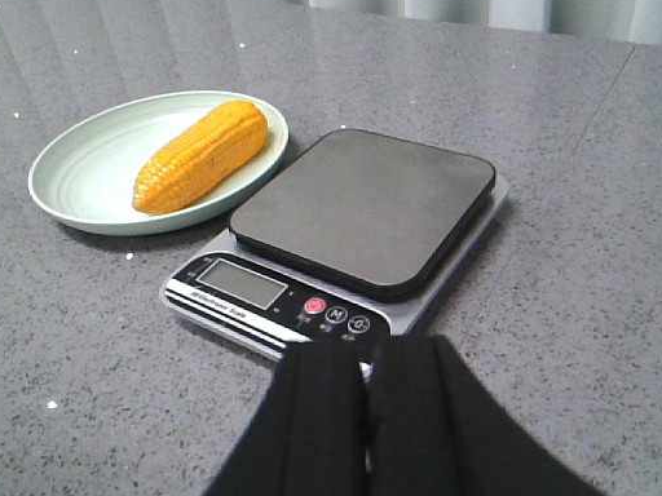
Need to know how much deeper the surface at column 93, row 23 is than the surface at column 494, row 94.
A: 13.3 centimetres
B: 19.0 centimetres
C: 27.1 centimetres
D: 9.3 centimetres

C

In terms of distance from the camera, does the surface at column 569, row 242 exceed the surface at column 415, row 13?
A: Yes
B: No

B

If you stretched a string from the surface at column 159, row 209 straight to the surface at column 93, row 23, how long would it be?
A: 51.7 centimetres
B: 34.7 centimetres

A

I'm trying to tell which is farther from the camera, the surface at column 426, row 62 or the surface at column 159, row 209.
A: the surface at column 159, row 209
B: the surface at column 426, row 62

B

